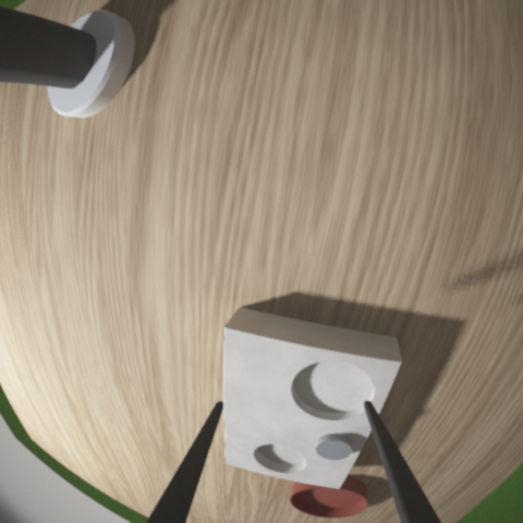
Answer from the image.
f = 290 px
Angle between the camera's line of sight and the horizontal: 66°
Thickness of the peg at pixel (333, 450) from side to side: 27mm
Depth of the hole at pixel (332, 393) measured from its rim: 8mm
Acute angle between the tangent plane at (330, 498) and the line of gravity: 90°
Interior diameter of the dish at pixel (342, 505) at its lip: 82mm
